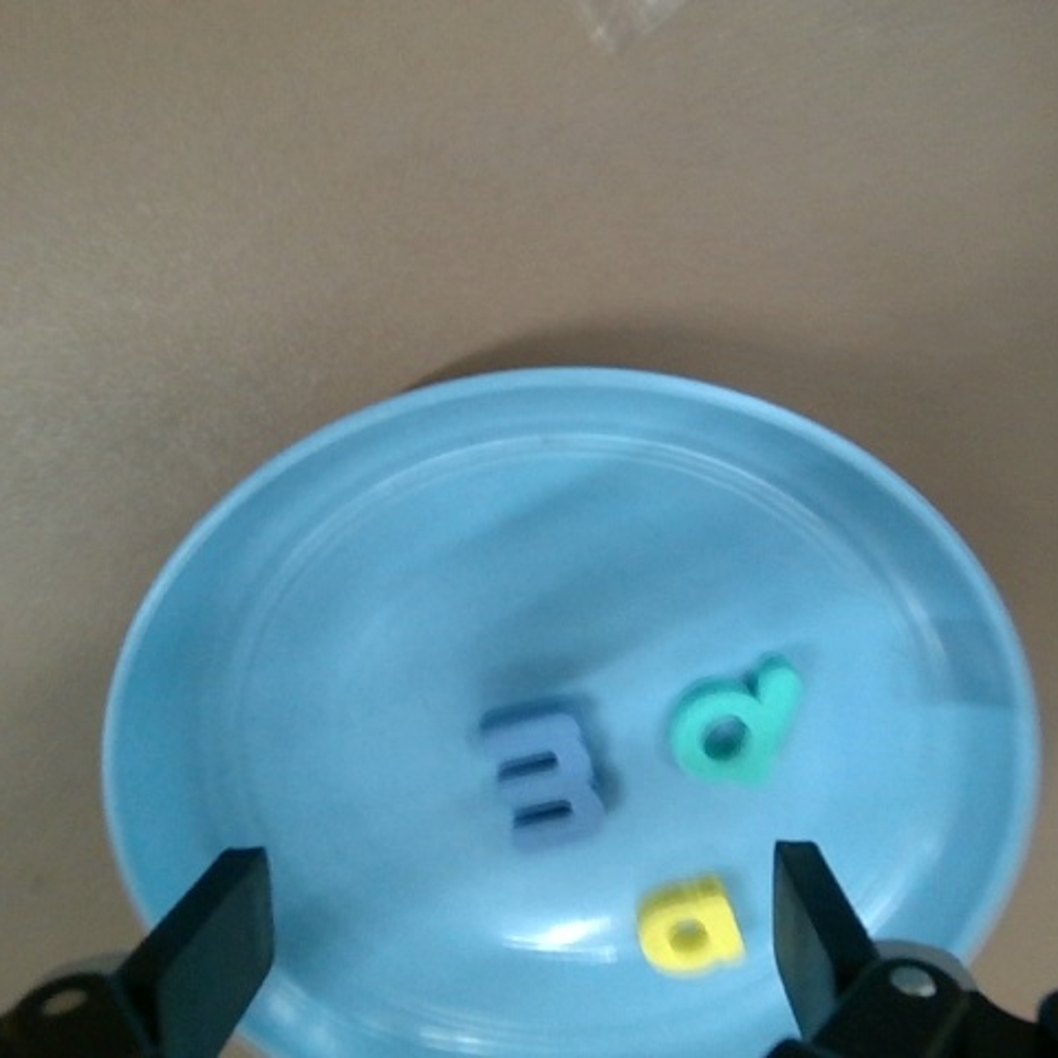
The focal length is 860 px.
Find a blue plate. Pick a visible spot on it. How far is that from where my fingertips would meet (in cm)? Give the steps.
Where the fingertips would meet: at (526, 861), depth ≈ 16.4 cm
Blue plate: at (596, 541), depth ≈ 18.3 cm
Ahead = object depth - fingertip depth = 18.3 - 16.4 = 1.9 cm
Right of the fingertips ≈ 1.4 cm
Down from the fingertips ≈ -6.2 cm
Distance = √(ahead² + right² + down²) = √(1.9² + 1.4² + (-6.2)²) = 6.6 cm
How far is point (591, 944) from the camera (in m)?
0.221
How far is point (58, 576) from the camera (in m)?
0.188
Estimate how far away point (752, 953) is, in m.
0.219
